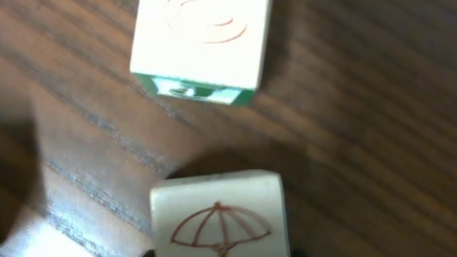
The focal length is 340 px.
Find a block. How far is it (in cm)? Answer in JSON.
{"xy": [218, 212], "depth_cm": 8.4}
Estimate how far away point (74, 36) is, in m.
0.104
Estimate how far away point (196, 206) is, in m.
0.084
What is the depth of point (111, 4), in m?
0.105
